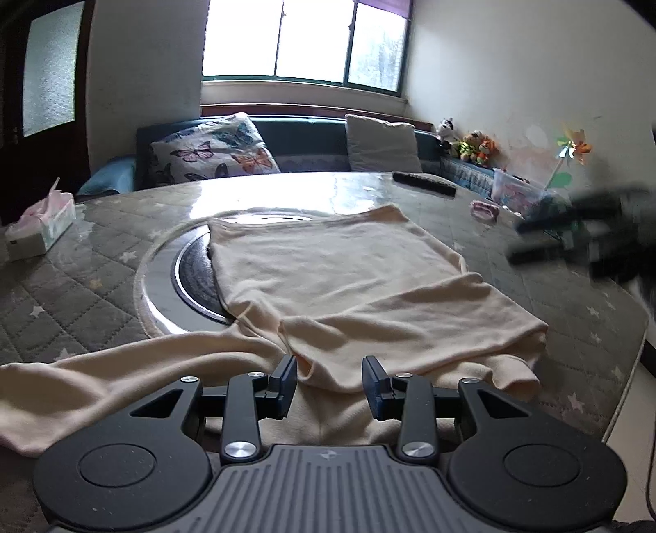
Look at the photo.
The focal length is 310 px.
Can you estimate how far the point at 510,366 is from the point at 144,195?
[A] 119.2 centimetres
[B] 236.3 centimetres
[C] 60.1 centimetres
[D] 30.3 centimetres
C
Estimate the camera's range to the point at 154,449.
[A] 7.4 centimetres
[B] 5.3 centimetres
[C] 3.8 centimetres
B
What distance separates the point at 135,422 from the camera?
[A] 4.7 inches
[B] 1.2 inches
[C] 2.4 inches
C
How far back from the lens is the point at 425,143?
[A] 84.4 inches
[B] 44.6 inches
A
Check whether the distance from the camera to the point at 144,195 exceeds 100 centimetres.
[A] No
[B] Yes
A
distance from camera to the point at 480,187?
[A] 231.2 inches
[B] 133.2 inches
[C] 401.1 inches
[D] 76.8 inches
D
